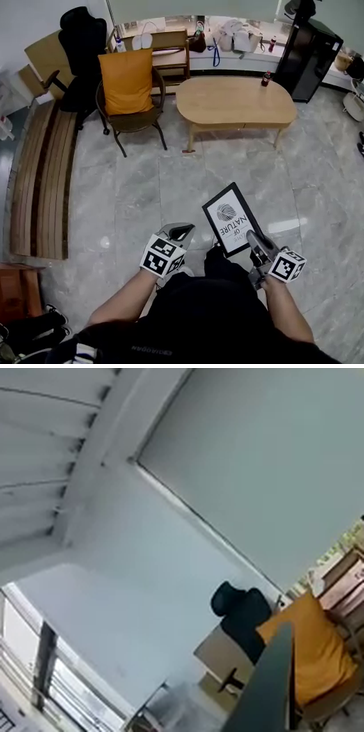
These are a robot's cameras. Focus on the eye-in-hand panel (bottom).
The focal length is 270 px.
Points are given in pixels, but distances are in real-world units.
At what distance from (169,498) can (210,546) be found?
59.5cm

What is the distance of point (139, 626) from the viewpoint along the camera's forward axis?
2699 mm

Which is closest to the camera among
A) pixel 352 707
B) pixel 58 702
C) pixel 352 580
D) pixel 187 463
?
pixel 352 707

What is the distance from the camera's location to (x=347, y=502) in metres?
1.717

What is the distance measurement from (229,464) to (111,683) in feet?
9.369

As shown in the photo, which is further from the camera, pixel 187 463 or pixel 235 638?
pixel 187 463

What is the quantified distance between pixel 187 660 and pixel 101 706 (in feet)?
8.192

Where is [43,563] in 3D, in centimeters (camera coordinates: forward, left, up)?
(266.1, 135.4, -10.3)

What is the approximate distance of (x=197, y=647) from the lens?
2.355 meters

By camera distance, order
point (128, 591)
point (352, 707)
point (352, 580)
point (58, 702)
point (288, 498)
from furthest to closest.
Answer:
1. point (58, 702)
2. point (128, 591)
3. point (288, 498)
4. point (352, 580)
5. point (352, 707)

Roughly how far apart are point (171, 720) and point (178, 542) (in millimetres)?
1636

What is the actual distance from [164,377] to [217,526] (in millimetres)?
1314

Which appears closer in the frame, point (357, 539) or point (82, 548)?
point (357, 539)

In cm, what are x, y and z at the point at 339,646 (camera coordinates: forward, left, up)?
(107.4, -74.3, -45.0)

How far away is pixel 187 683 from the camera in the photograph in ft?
8.376

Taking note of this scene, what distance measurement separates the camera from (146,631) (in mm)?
2664

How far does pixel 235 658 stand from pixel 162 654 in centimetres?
82.2

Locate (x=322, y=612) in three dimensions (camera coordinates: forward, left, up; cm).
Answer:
(116.6, -67.8, -29.4)

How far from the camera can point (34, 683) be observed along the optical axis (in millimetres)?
4957

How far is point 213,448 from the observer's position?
85.72 inches

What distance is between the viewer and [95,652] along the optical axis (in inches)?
125.74

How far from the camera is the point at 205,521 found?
233.8cm

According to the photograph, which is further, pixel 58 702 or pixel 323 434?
pixel 58 702
